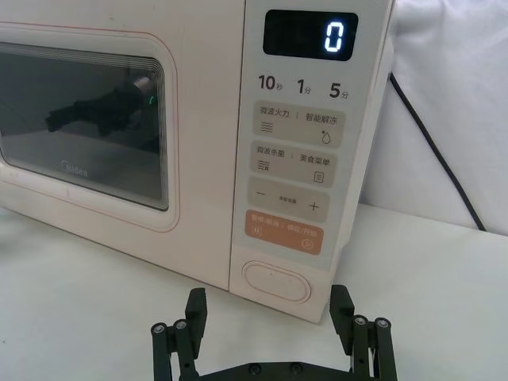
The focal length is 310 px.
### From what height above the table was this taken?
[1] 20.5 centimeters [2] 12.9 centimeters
1

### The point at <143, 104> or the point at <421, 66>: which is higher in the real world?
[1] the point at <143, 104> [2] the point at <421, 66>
2

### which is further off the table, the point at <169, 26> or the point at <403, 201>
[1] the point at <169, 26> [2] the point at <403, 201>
1

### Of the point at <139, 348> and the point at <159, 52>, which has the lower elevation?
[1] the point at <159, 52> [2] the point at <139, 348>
2

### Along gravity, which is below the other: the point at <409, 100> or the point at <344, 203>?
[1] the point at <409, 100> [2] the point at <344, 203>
2

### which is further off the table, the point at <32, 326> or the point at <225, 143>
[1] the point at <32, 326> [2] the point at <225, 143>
2

